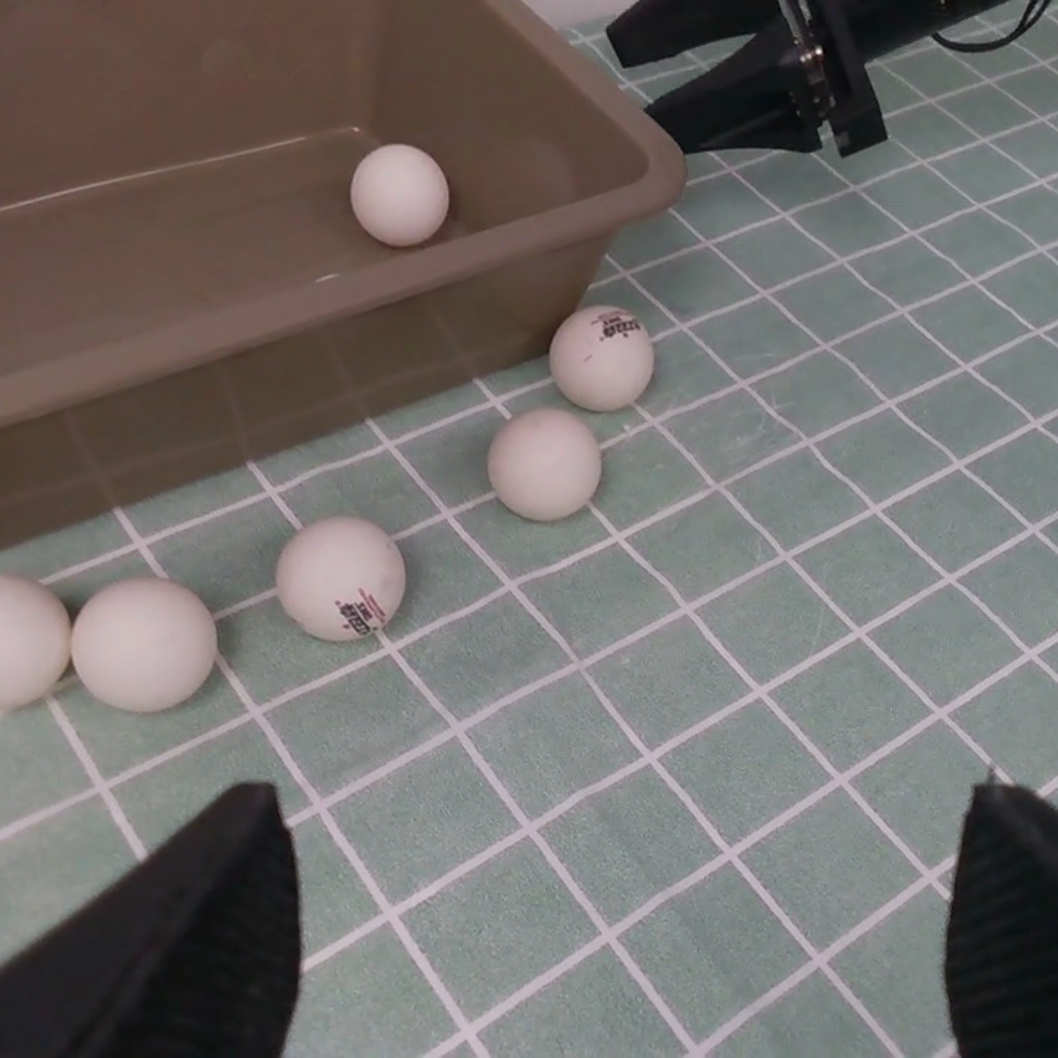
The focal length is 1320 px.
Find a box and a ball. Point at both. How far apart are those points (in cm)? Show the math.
Box: pixel (59, 299), depth ≈ 52.1 cm
Ball: pixel (340, 560), depth ≈ 41.6 cm
Gap in the image plane ≈ 16.4 cm
Depth gap = 52.1 - 41.6 = 10.5 cm
Total distance = sqrt(gap in the image plane^2 + depth gap^2) = sqrt(16.4^2 + 10.5^2) = 19.5 cm
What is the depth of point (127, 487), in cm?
44.4
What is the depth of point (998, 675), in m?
0.468
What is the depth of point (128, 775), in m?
0.392
